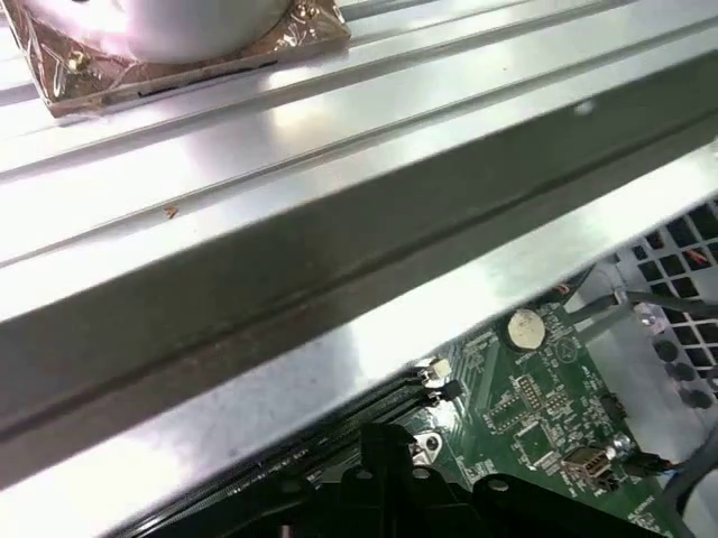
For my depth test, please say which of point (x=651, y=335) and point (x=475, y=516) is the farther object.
Point (x=651, y=335).
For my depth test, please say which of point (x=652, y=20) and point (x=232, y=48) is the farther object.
Point (x=652, y=20).
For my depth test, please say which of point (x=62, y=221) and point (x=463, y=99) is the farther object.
Point (x=463, y=99).
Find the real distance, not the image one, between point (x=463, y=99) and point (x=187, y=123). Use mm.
About 154 millimeters.
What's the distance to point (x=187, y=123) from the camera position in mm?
About 222 millimeters.
